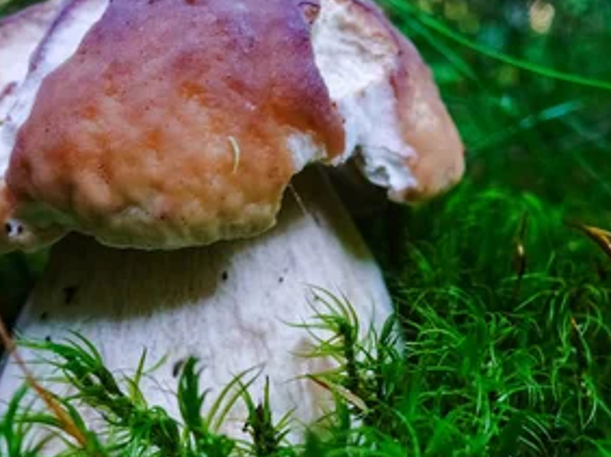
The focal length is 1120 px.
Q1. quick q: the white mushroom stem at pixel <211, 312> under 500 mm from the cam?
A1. yep

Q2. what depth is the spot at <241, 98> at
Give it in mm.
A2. around 208 mm

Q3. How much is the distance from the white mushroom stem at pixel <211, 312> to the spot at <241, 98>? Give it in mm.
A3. around 49 mm

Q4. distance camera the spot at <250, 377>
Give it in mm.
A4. around 226 mm

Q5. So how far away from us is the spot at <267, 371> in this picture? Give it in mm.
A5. around 226 mm

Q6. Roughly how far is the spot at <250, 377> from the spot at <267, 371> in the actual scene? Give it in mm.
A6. around 4 mm

